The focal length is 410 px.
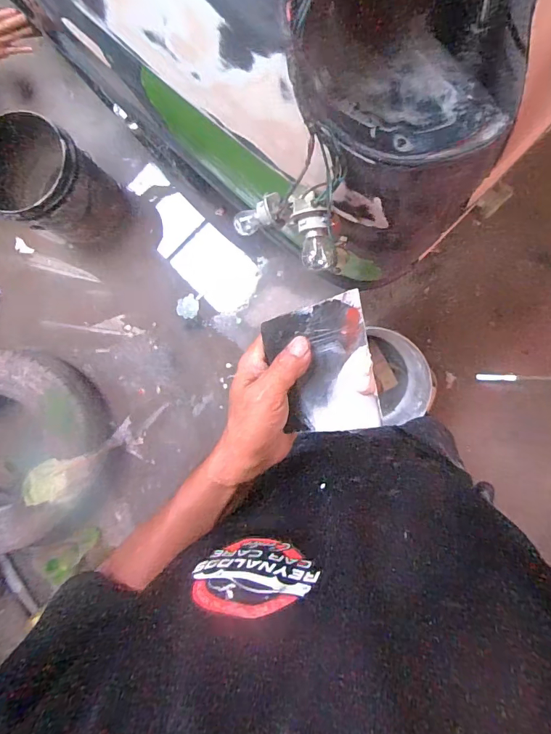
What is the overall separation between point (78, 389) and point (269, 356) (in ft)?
3.915

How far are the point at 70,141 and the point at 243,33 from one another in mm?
1171

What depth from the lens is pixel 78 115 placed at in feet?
5.024

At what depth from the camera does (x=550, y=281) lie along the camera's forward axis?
1.338 m

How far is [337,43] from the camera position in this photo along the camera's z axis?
0.781ft

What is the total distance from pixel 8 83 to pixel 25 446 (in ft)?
4.305

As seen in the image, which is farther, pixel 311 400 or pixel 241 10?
pixel 311 400

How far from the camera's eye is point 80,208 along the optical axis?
131.1 centimetres

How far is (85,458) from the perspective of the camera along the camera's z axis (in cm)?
130.4

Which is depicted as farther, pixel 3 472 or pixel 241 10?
pixel 3 472

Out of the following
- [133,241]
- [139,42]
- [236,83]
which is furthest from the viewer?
[133,241]

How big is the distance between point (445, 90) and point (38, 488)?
1394 millimetres

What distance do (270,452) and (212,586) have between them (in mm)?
112

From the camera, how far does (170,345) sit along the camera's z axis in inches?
57.73

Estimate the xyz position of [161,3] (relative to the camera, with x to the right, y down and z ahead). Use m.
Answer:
(-0.089, -0.283, 0.273)

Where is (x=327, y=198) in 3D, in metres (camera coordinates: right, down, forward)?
(0.040, -0.132, 0.292)

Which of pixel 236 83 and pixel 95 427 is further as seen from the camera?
pixel 95 427

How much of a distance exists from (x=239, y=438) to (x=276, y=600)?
118 mm

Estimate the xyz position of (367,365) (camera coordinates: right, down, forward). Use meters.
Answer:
(0.079, -0.006, 0.349)

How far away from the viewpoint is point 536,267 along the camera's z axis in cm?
134.6

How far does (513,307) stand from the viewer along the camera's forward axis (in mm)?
1457

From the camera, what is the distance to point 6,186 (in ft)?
4.416

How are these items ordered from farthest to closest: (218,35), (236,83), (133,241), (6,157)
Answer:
(133,241), (6,157), (236,83), (218,35)
